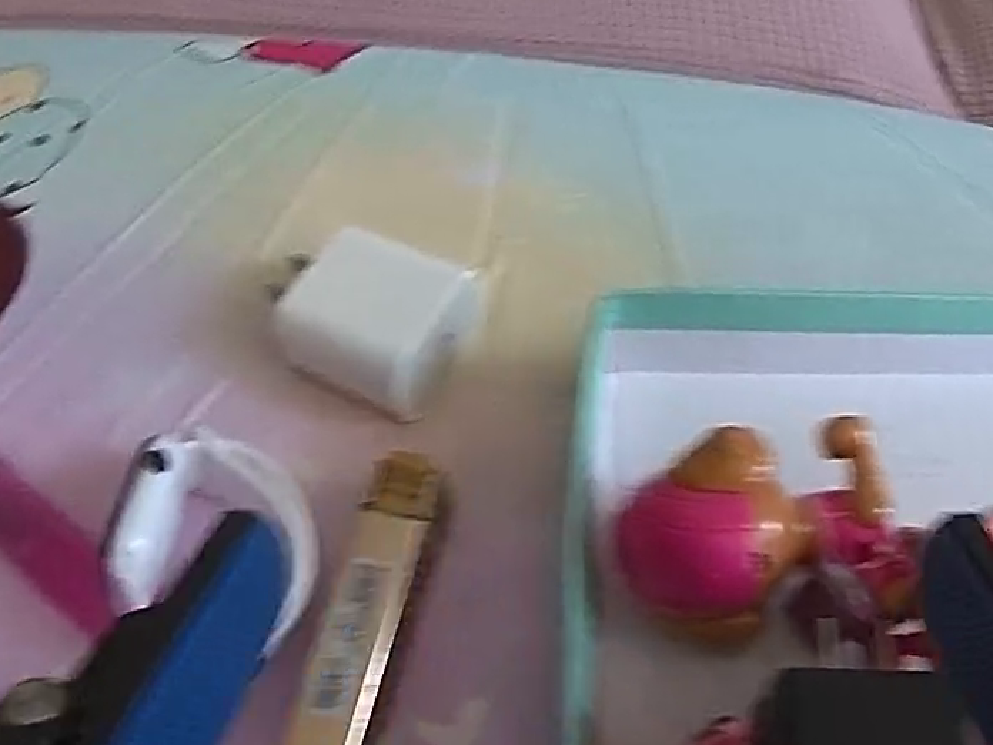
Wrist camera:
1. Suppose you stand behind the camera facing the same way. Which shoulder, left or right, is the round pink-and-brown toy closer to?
Right.
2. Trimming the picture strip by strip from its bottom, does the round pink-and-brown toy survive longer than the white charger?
No.
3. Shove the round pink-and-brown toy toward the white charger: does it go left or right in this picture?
Left.
